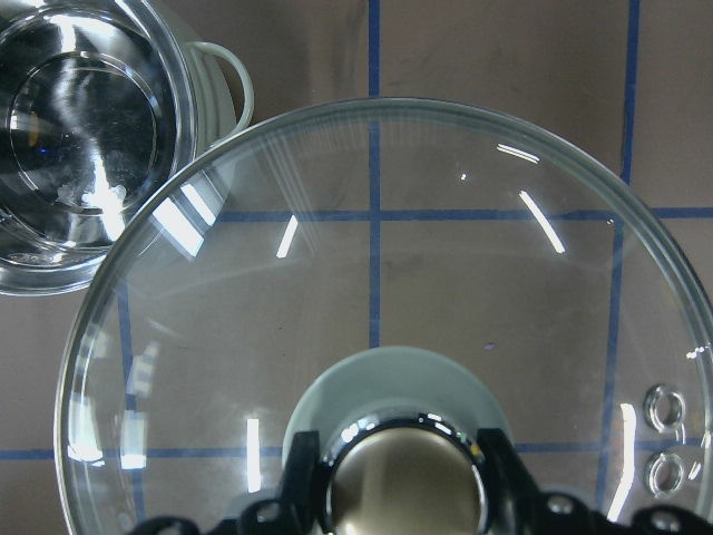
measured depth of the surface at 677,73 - 47 centimeters.
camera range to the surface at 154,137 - 44 centimeters.
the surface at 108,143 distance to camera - 45 centimeters.
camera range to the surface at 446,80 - 47 centimeters.
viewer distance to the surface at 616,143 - 48 centimeters.
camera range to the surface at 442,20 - 46 centimeters.
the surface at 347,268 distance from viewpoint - 42 centimeters.
